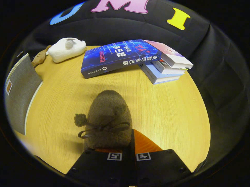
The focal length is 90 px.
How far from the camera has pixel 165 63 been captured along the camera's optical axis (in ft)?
0.834

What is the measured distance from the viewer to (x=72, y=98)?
207 mm

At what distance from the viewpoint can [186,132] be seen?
175 mm

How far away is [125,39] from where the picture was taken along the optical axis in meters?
0.457

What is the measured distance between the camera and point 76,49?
287 millimetres

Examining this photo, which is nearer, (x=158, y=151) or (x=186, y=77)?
(x=158, y=151)

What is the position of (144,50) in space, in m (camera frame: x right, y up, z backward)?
(0.065, 0.169, -0.250)

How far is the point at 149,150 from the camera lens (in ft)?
0.241

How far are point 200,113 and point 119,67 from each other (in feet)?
1.169

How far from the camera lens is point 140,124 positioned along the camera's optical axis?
0.187m

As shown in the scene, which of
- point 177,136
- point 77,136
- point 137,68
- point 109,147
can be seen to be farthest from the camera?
point 137,68

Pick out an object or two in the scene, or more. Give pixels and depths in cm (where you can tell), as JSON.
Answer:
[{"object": "blue book", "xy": [117, 57], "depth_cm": 24.2}, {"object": "wooden table", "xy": [169, 109], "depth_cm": 22.1}, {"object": "brown fuzzy shoe", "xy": [110, 117]}, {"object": "grey fabric storage box", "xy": [21, 90]}]

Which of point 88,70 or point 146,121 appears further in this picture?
point 88,70

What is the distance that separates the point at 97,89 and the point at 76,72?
0.130 m

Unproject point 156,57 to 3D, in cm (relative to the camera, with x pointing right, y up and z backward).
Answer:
(10.4, 14.2, -24.8)

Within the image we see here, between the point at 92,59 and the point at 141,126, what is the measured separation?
0.901 feet

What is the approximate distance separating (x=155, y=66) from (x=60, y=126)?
36.2 centimetres

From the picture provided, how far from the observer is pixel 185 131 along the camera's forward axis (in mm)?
178
